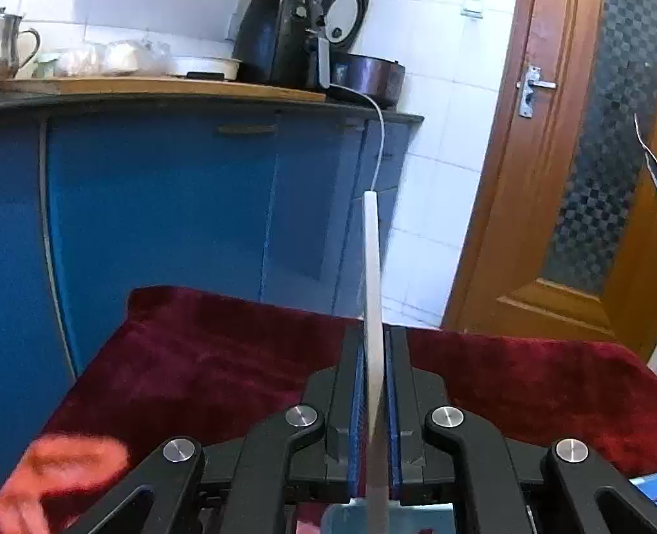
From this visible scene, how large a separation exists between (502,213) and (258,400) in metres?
1.222

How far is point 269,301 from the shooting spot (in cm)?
94.5

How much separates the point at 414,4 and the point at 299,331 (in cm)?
136.2

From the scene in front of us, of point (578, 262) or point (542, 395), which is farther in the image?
point (578, 262)

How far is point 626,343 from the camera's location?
1.164m

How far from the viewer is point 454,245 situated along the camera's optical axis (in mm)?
1429

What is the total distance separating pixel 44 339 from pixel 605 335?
5.239ft

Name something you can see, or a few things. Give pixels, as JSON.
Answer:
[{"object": "white flat utensil", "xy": [371, 270]}]

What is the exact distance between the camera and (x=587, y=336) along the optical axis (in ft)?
4.014

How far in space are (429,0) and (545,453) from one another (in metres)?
1.531

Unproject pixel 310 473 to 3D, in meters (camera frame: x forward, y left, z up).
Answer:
(0.071, 0.005, -0.041)

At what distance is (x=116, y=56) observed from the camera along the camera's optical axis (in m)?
0.645

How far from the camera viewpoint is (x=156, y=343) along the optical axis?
12.51 inches

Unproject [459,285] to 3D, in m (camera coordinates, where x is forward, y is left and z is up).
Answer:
(1.441, -0.489, -0.075)

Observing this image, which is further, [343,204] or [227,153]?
[343,204]

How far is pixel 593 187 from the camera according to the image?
1.096 m

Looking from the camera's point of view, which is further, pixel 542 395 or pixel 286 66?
pixel 286 66

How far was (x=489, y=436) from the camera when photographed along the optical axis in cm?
7.1
